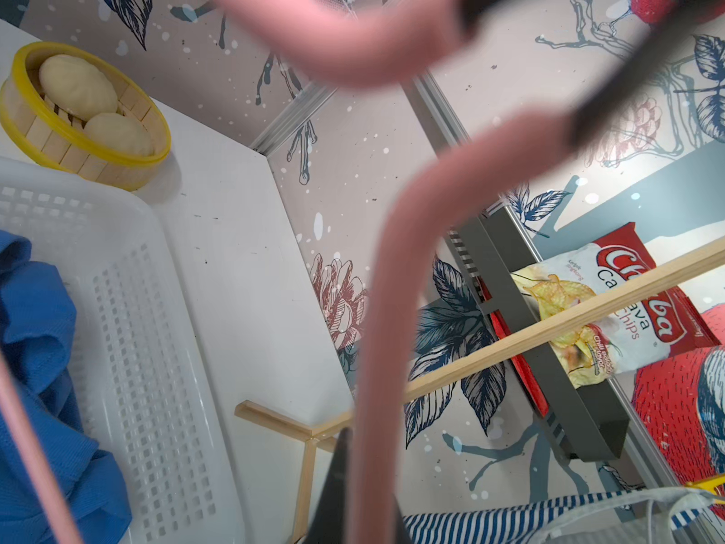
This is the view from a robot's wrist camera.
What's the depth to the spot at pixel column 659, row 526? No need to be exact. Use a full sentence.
The range from the camera to the spot at pixel column 659, row 526 is 282 millimetres.
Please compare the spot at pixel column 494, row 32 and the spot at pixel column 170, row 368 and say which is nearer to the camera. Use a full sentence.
For the spot at pixel column 494, row 32 versus the spot at pixel column 170, row 368, closer to the camera is the spot at pixel column 170, row 368.
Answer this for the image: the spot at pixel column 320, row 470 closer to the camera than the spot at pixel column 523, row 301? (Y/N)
N
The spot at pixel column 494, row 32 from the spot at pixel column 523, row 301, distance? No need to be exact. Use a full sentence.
The distance from the spot at pixel column 494, row 32 to the spot at pixel column 523, row 301 is 508 millimetres.
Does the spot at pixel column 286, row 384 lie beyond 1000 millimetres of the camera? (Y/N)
N
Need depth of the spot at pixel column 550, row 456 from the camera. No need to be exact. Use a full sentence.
The distance from the camera to the spot at pixel column 550, row 456 is 536 millimetres.
